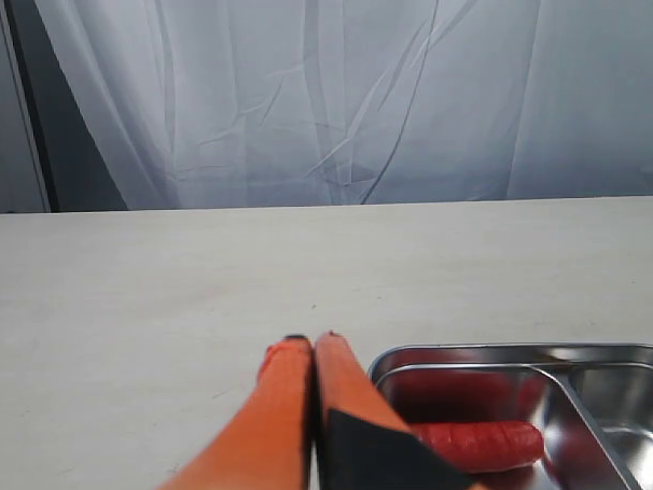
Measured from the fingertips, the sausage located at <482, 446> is 24.4 cm away.
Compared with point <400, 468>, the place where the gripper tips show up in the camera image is higher.
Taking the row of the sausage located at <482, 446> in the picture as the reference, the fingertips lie above it.
